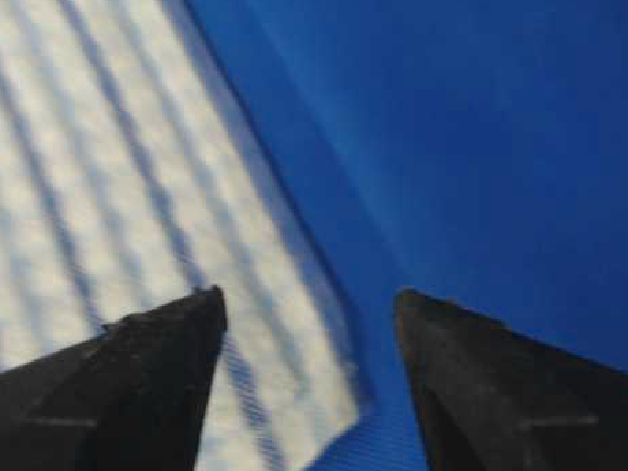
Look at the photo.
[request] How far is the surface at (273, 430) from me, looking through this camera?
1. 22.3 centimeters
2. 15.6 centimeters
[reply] 1.
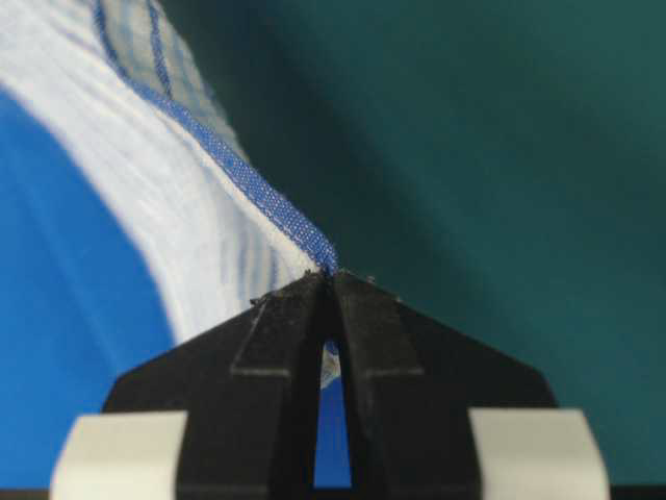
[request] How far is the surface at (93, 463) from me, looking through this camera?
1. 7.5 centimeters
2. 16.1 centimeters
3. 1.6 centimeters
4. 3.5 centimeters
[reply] 1.
